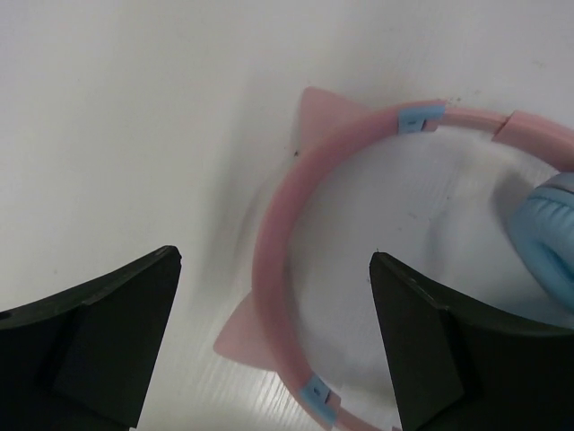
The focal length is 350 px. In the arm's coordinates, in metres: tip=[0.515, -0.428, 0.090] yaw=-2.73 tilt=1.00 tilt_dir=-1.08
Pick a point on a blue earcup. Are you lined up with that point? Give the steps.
Blue earcup: pixel (541, 226)
Spot straight below the gripper: (290, 258)
Offset right in the image ≈ 0.118 m
Offset up in the image ≈ 0.015 m
Image right, in the arm's axes = (cos(yaw), sin(yaw)) = (cos(-2.73), sin(-2.73)) = (-0.916, -0.400)
Image up, in the arm's axes = (-sin(yaw), cos(yaw)) = (0.400, -0.916)
Move = offset right × image right + offset up × image up = 0.118 × (-0.916, -0.400) + 0.015 × (0.400, -0.916) = (-0.102, -0.061) m
Goal = tip + move = (0.515, -0.428) + (-0.102, -0.061) = (0.413, -0.489) m
Distance to move = √((-0.102)² + (-0.061)²) = 0.119 m
Lined up (within 0.02 m)? 0.119 ≥ 0.02, so no
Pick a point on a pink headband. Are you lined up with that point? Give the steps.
Pink headband: pixel (257, 337)
Spot straight below the gripper: (290, 258)
Offset right in the image ≈ -0.019 m
Offset up in the image ≈ -0.047 m
Image right, in the arm's axes = (cos(yaw), sin(yaw)) = (cos(-2.73), sin(-2.73)) = (-0.916, -0.400)
Image up, in the arm's axes = (-sin(yaw), cos(yaw)) = (0.400, -0.916)
Move = offset right × image right + offset up × image up = -0.019 × (-0.916, -0.400) + (-0.047) × (0.400, -0.916) = (-0.001, 0.051) m
Goal = tip + move = (0.515, -0.428) + (-0.001, 0.051) = (0.514, -0.377) m
Distance to move = √((-0.001)² + 0.051²) = 0.051 m
Lined up (within 0.02 m)? 0.051 ≥ 0.02, so no
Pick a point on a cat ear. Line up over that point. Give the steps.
Cat ear: pixel (324, 109)
Spot straight below the gripper: (290, 258)
Offset right in the image ≈ 0.020 m
Offset up in the image ≈ 0.089 m
Image right, in the arm's axes = (cos(yaw), sin(yaw)) = (cos(-2.73), sin(-2.73)) = (-0.916, -0.400)
Image up, in the arm's axes = (-sin(yaw), cos(yaw)) = (0.400, -0.916)
Move = offset right × image right + offset up × image up = 0.020 × (-0.916, -0.400) + 0.089 × (0.400, -0.916) = (0.017, -0.090) m
Goal = tip + move = (0.515, -0.428) + (0.017, -0.090) = (0.532, -0.518) m
Distance to move = √(0.017² + (-0.090)²) = 0.092 m
Lined up already (within 0.02 m)? 0.092 ≥ 0.02, so no
